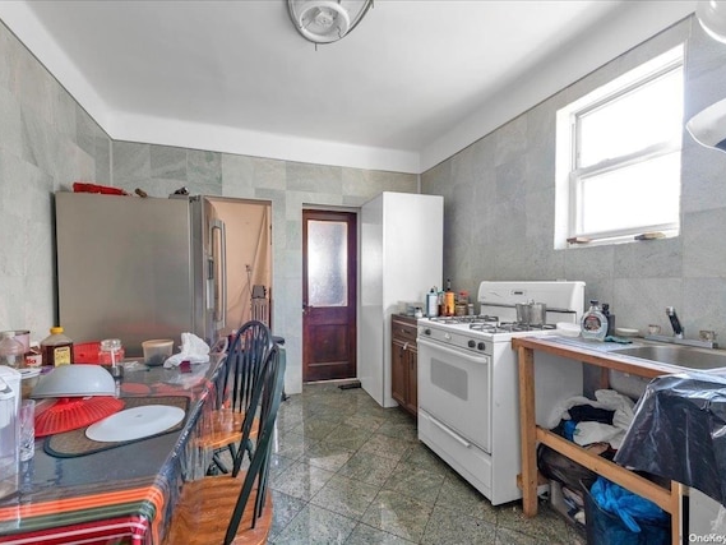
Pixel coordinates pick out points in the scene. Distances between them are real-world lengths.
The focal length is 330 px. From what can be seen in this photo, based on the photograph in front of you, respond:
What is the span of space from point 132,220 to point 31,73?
33.6 inches

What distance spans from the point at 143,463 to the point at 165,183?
2953 millimetres

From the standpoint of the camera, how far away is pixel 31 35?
167 centimetres

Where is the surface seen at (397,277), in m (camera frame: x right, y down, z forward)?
(0.31, 0.05, 3.11)

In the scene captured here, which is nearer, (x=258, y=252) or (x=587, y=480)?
(x=587, y=480)

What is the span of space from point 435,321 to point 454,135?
6.25ft

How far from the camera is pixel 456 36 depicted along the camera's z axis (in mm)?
1960

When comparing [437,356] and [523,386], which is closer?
[523,386]

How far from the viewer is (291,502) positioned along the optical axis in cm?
180

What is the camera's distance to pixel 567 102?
2.14 m

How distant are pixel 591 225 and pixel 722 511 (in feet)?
5.47

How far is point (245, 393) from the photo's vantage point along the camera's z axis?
171 cm

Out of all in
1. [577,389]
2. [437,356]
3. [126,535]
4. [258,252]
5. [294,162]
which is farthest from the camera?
[294,162]

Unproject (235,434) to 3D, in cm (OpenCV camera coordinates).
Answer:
(-60, 76, 152)

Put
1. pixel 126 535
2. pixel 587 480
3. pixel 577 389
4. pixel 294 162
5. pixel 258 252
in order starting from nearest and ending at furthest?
pixel 126 535 < pixel 587 480 < pixel 577 389 < pixel 258 252 < pixel 294 162

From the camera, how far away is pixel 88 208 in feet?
6.22

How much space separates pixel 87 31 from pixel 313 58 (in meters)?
1.29

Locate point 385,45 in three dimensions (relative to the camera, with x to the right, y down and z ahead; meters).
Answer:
(0.13, -1.40, 2.02)

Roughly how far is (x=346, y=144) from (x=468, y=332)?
2.52 metres

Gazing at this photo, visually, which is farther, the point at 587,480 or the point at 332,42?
the point at 332,42

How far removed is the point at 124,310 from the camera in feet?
6.43

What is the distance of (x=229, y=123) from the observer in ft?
10.0

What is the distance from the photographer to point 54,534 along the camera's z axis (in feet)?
1.54
